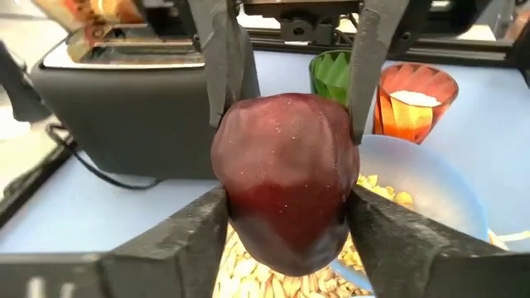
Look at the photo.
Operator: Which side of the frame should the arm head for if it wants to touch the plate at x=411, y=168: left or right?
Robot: Right
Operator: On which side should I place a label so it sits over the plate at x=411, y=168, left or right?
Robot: Right
